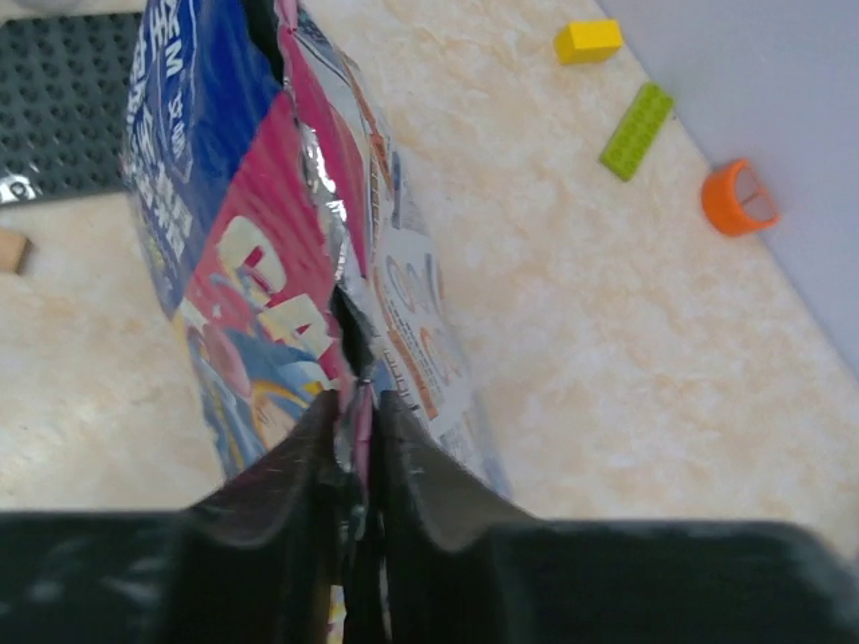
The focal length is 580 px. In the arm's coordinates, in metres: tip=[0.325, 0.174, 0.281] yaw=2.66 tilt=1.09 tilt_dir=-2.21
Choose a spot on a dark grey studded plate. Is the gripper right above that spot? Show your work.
Dark grey studded plate: at (42, 79)
Going straight down, the gripper lands at: (258, 427)
Error right in the image ≈ -0.154 m
Error up in the image ≈ 0.228 m
Image right, in the arm's axes = (cos(yaw), sin(yaw)) = (cos(2.66), sin(2.66)) = (-0.886, 0.463)
Image up, in the arm's axes = (-sin(yaw), cos(yaw)) = (-0.463, -0.886)
Move = error right · image right + error up · image up = -0.154 · (-0.886, 0.463) + 0.228 · (-0.463, -0.886) = (0.031, -0.273) m
Goal = tip + move = (0.325, 0.174) + (0.031, -0.273) = (0.356, -0.099) m
Distance to move = √(0.031² + (-0.273)²) = 0.275 m
Lined up (within 0.02 m)? 0.275 ≥ 0.02, so no
